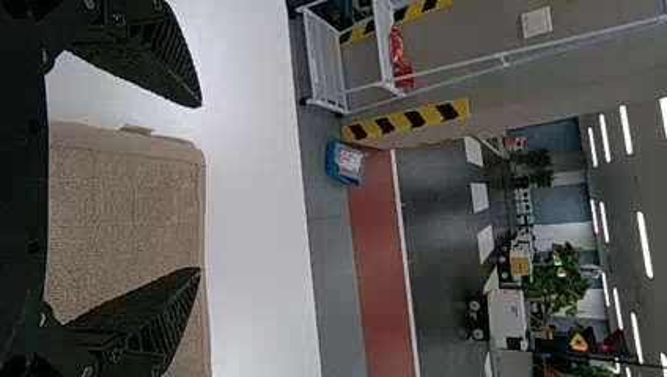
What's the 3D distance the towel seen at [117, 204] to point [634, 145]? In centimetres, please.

836.1 cm.

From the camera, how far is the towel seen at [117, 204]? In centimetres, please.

25.7 cm.

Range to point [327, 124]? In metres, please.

2.106 m.

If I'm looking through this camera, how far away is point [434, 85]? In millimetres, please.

1821 mm.

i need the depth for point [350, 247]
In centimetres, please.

214.9 cm.

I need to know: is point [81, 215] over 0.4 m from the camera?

Nope.

